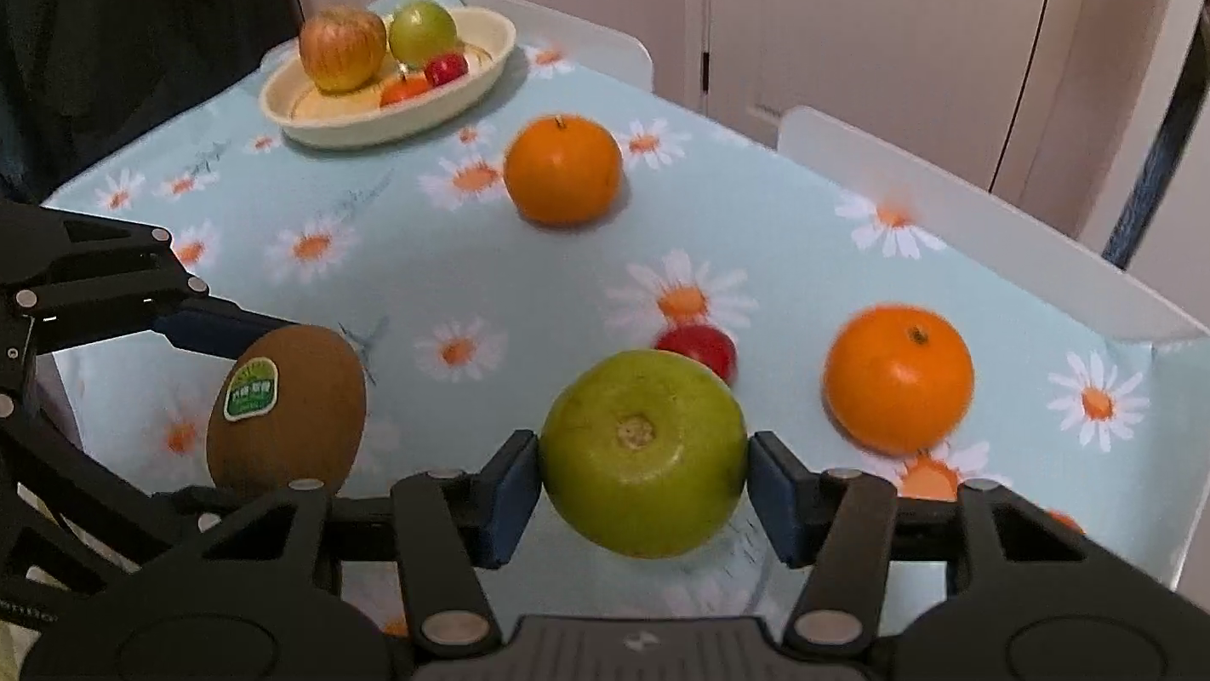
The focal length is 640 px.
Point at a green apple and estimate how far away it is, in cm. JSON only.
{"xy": [647, 440], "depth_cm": 12.7}
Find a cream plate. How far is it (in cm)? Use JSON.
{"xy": [339, 122], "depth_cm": 35.2}
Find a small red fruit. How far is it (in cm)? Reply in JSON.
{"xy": [443, 67], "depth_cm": 41.2}
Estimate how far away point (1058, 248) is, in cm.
25.4
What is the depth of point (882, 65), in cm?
115.4
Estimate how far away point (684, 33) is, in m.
1.489
